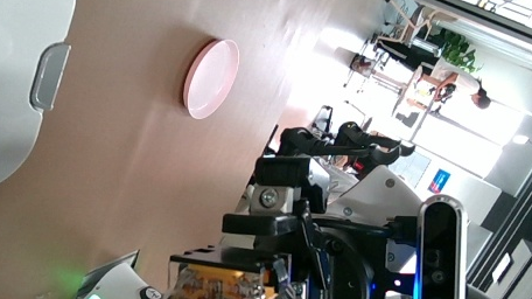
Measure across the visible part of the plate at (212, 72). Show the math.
Real size ≈ 18.5 cm
Edges: (193, 117), (227, 39)
Apparent size = sqrt((227 - 193)^2 + (117 - 39)^2) = 85 px
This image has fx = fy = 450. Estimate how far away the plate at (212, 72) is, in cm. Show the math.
Distance = focal length * real size / apparent size = 450 * 18.5 / 85 = 97.9 cm
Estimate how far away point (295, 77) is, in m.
1.54
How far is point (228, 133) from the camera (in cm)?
127.1
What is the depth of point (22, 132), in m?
0.41
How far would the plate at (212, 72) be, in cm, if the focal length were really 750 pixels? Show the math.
Distance = focal length * real size / apparent size = 750 * 18.5 / 85 = 163.2 cm
